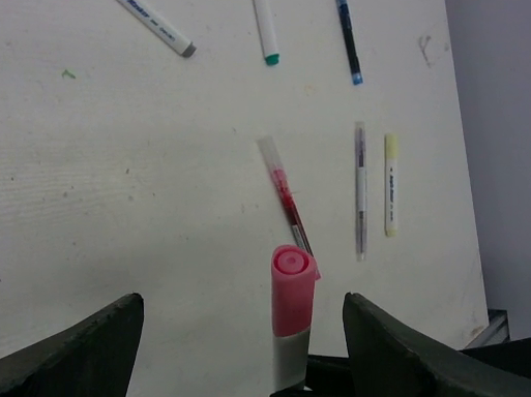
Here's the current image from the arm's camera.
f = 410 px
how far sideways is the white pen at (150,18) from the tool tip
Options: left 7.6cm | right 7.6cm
left 7.6cm
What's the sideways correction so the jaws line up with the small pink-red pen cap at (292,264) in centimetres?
Right 1.4cm
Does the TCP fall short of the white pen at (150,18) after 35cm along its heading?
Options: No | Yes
No
